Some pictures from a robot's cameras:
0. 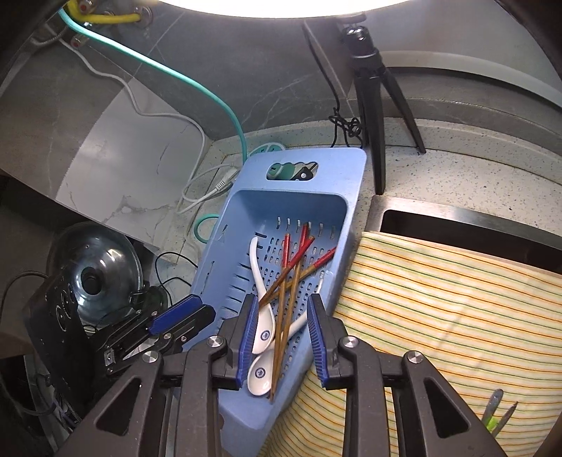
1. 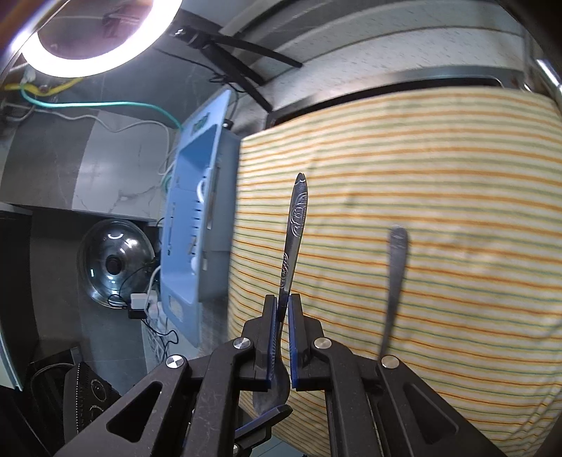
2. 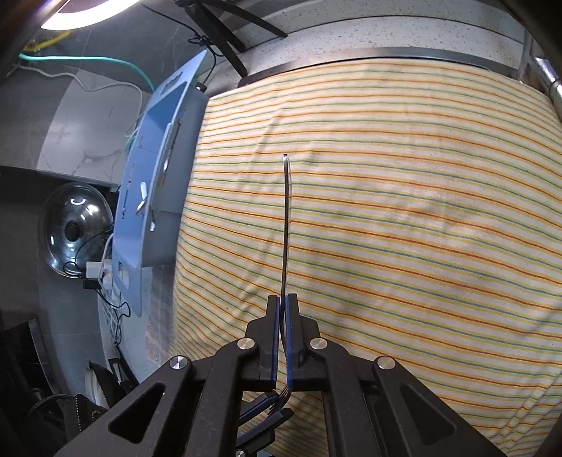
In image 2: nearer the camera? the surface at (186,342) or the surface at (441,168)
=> the surface at (441,168)
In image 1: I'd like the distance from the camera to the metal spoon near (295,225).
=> 11.6 centimetres
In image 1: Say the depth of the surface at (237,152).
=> 28.8 centimetres
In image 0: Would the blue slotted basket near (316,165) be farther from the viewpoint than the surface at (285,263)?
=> no
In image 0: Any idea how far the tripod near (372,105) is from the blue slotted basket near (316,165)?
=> 9.5 centimetres
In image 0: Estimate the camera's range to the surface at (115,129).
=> 28.4 centimetres
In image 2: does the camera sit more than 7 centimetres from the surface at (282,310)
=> yes
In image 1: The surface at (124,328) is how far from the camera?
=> 66.0 centimetres
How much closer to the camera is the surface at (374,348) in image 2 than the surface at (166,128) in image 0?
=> 25.6 centimetres
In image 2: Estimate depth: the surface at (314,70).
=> 15.4 centimetres
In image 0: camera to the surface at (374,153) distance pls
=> 21.9 centimetres
